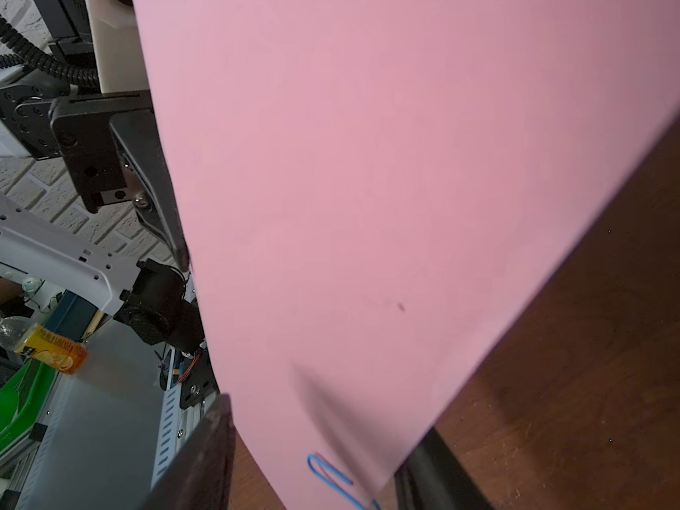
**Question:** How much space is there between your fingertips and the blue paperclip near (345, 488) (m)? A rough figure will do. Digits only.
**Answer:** 0.03

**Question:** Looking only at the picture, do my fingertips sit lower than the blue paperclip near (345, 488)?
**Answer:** no

